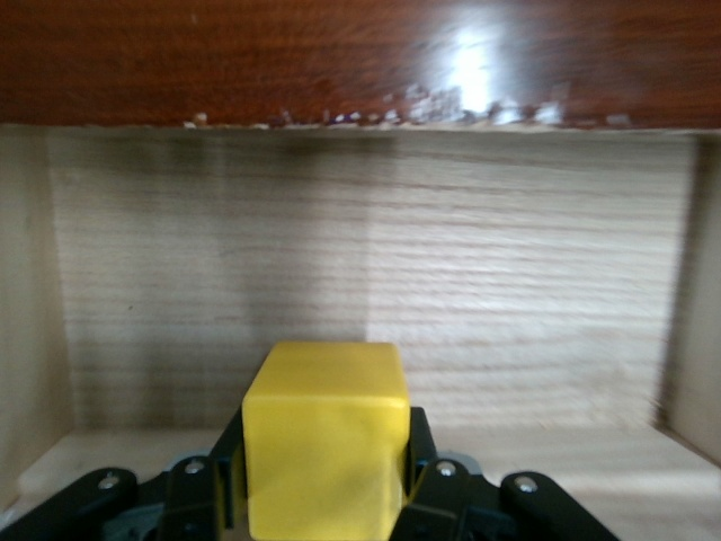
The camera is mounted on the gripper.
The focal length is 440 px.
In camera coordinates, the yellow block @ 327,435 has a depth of 12.9 cm.
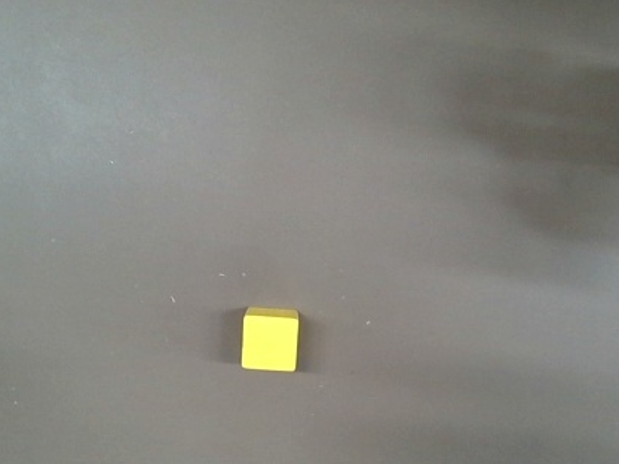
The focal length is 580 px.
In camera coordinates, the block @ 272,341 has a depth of 50.9 cm.
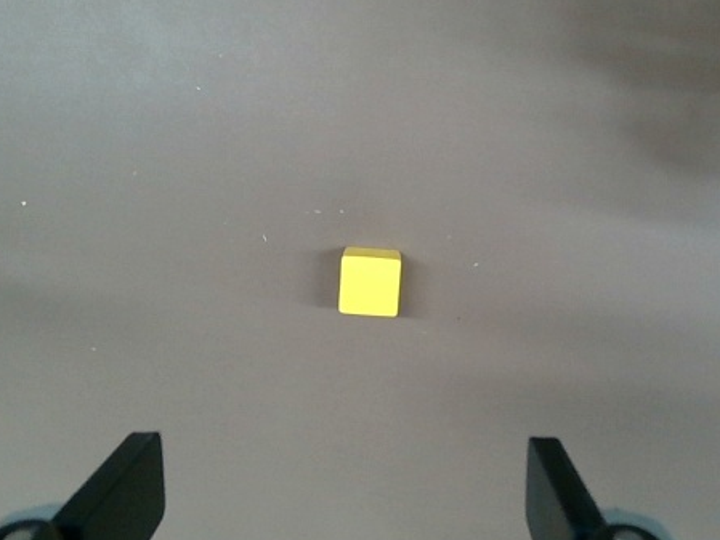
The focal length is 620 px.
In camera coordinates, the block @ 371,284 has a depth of 51.7 cm.
